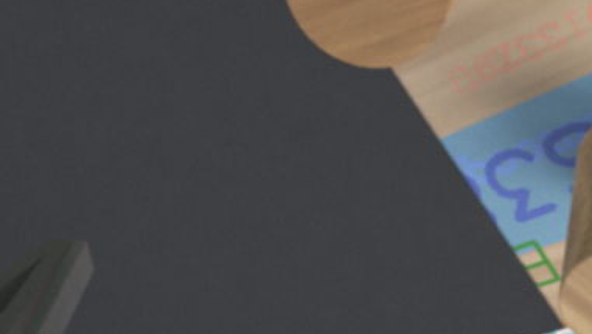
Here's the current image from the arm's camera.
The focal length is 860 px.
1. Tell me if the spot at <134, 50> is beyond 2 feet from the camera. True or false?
True.
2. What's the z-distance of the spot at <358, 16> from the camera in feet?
0.8 feet.
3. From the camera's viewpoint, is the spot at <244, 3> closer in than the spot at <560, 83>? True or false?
False.
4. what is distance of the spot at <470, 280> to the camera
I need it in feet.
4.5 feet.
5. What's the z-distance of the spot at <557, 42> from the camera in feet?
0.9 feet.
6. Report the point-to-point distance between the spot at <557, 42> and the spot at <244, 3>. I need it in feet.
3.3 feet.
